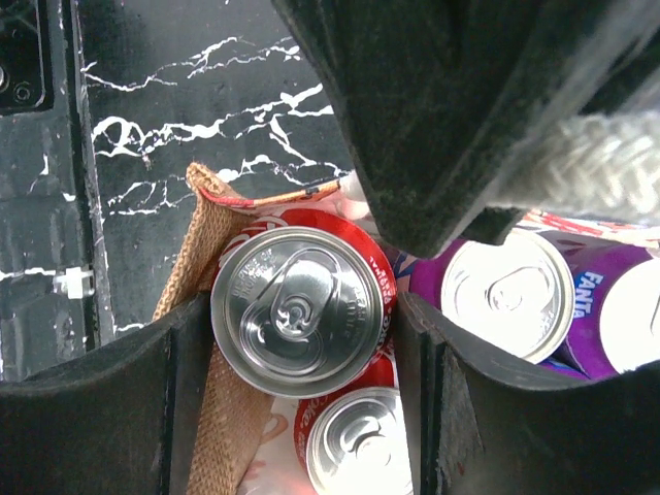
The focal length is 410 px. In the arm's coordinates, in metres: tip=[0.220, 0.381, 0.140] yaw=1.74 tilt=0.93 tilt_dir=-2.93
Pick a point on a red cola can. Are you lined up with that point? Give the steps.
Red cola can: pixel (303, 296)
Where the gripper would land if lowered straight down: (308, 297)
Offset right in the image: about 0.000 m
Offset up in the image: about 0.002 m
Image right, in the arm's axes = (cos(yaw), sin(yaw)) = (cos(1.74), sin(1.74)) = (-0.168, 0.986)
Image up, in the arm's axes = (-sin(yaw), cos(yaw)) = (-0.986, -0.168)
Move = offset right * image right + offset up * image up = 0.000 * (-0.168, 0.986) + 0.002 * (-0.986, -0.168) = (-0.002, 0.000) m
Goal = tip + move = (0.220, 0.381) + (-0.002, 0.000) = (0.218, 0.381) m
Length of the move = sqrt((-0.002)^2 + 0.000^2) = 0.002 m
Lined up (within 0.02 m)? 0.002 < 0.02, so yes
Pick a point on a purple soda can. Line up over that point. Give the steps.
Purple soda can: pixel (613, 337)
Where the gripper would land if lowered straight down: (308, 297)
Offset right in the image: about 0.115 m
Offset up in the image: about -0.016 m
Image right, in the arm's axes = (cos(yaw), sin(yaw)) = (cos(1.74), sin(1.74)) = (-0.168, 0.986)
Image up, in the arm's axes = (-sin(yaw), cos(yaw)) = (-0.986, -0.168)
Move = offset right * image right + offset up * image up = 0.115 * (-0.168, 0.986) + (-0.016) * (-0.986, -0.168) = (-0.004, 0.116) m
Goal = tip + move = (0.220, 0.381) + (-0.004, 0.116) = (0.216, 0.497) m
Length of the move = sqrt((-0.004)^2 + 0.116^2) = 0.116 m
Lined up before the move (within 0.02 m)? 0.116 >= 0.02, so no
